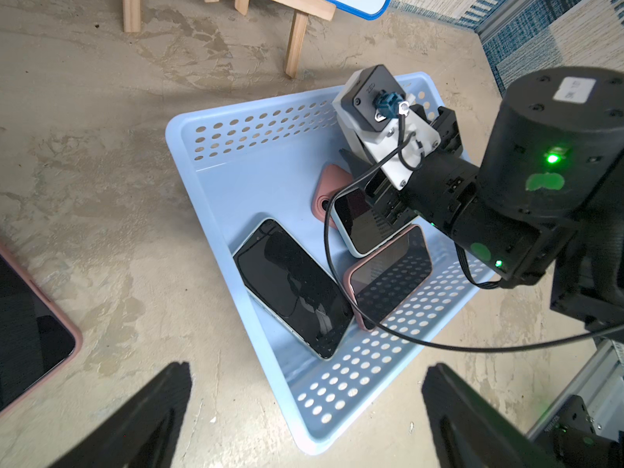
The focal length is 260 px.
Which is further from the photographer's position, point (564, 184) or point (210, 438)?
point (210, 438)

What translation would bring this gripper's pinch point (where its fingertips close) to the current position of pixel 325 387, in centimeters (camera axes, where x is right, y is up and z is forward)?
(1.3, -8.0, 14.1)

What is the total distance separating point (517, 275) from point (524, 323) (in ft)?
1.240

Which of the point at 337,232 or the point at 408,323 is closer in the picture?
the point at 408,323

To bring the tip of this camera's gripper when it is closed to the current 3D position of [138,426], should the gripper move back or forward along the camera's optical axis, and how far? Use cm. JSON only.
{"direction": "back", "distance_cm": 2.8}

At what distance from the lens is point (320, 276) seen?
0.293 meters

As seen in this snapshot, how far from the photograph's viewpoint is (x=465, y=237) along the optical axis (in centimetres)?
19.7

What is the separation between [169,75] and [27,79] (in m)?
0.112

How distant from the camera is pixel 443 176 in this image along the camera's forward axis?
215 millimetres

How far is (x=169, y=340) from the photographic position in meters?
0.229

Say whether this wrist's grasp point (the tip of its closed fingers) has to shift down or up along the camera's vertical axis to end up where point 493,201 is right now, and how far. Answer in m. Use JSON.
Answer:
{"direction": "up", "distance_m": 0.067}

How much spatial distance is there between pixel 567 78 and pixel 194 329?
0.305 meters

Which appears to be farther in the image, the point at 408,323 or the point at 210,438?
the point at 408,323

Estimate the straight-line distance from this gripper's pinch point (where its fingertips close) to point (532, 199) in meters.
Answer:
0.144

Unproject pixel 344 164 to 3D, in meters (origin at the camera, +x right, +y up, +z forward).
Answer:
(0.044, 0.088, 0.350)

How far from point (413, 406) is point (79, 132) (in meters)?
0.444

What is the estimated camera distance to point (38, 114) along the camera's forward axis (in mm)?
219

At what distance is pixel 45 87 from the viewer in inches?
8.82

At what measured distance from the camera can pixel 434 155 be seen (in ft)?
0.739

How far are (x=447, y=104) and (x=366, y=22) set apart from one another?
206 mm

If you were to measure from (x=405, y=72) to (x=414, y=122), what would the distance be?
32.1cm

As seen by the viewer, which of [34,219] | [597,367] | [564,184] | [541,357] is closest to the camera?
[564,184]

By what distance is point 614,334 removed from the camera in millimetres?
158

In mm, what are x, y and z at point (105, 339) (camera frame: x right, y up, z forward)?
(-165, -79, 211)

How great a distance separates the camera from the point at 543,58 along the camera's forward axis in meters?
0.561

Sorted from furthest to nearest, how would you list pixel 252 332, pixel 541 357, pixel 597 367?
pixel 597 367 → pixel 541 357 → pixel 252 332

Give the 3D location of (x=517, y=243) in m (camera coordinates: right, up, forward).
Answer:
(0.132, -0.005, 0.169)
